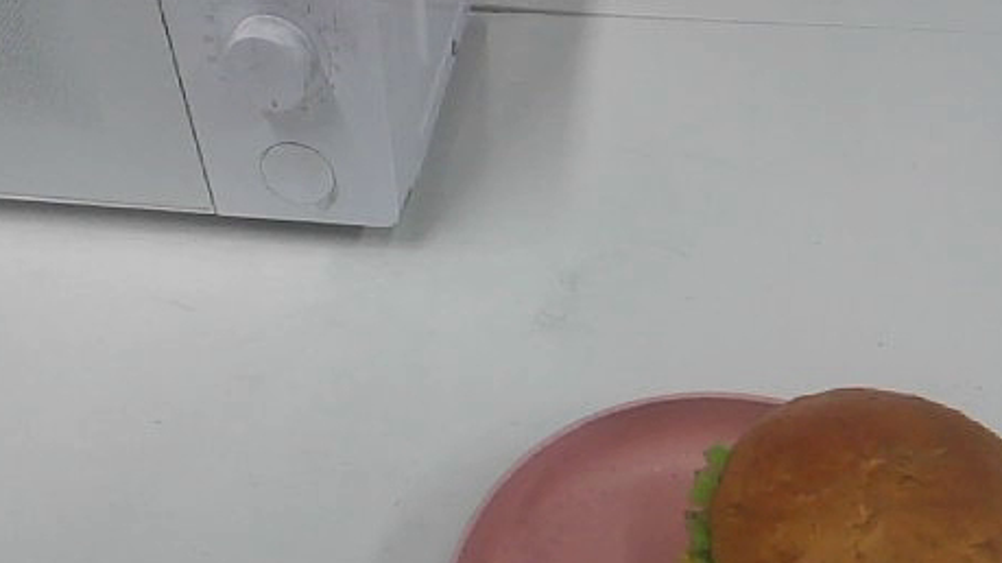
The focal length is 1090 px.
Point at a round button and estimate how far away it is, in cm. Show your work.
Location: (297, 173)
Edges: (263, 173), (332, 173)
Apparent size = 332 - 263 = 69 px
Actual size: about 3.4 cm
Distance = focal length * actual size / apparent size = 1090 * 3.4 / 69 = 53.7 cm
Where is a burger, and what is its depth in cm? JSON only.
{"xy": [869, 502], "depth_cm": 31.1}
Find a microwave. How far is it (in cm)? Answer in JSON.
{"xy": [210, 64], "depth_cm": 48.2}
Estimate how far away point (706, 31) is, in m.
0.683
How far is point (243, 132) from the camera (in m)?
0.506
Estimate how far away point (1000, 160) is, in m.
0.586
